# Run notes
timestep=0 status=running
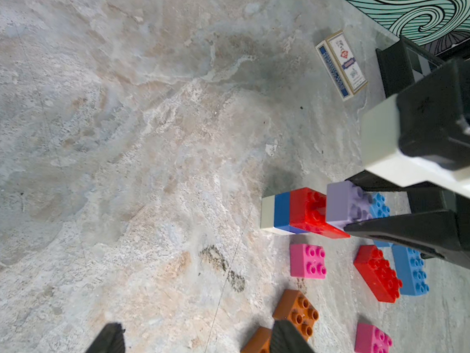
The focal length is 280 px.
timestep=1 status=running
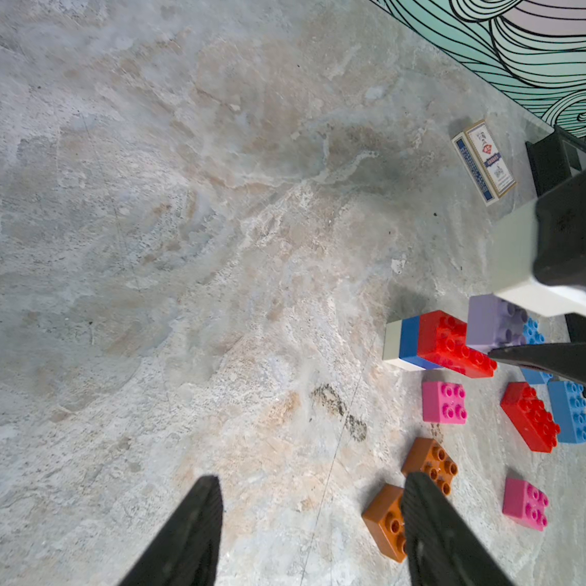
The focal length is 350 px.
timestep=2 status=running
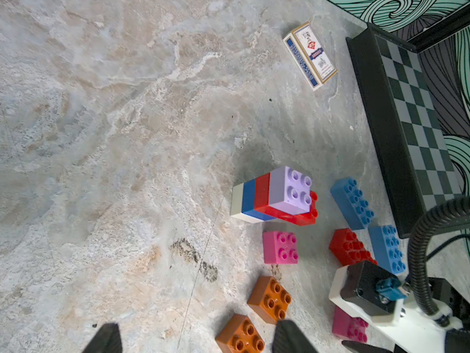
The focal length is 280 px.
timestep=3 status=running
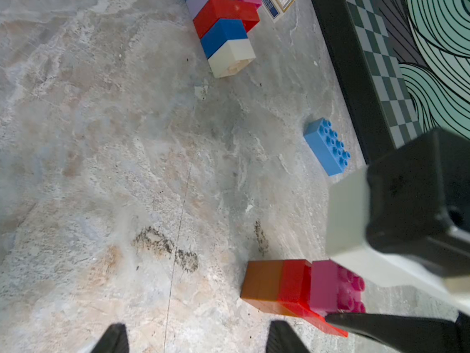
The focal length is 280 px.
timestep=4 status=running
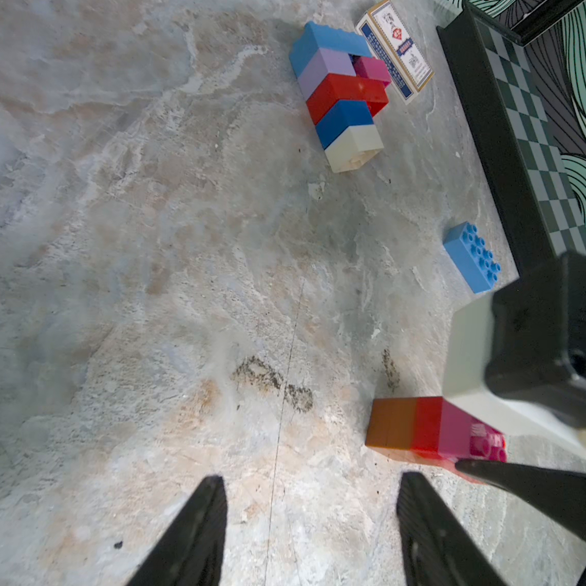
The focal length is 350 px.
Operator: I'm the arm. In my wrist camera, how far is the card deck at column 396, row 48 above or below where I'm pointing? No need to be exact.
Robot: 14 cm up in the tool frame.
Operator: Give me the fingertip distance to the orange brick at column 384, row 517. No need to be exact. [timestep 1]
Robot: Looks like 19 cm.
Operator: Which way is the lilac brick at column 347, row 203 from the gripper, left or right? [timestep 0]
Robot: That's right.
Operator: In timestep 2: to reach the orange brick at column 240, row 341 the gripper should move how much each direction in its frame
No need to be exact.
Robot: Head 4 cm to the right, 15 cm down and 10 cm forward.
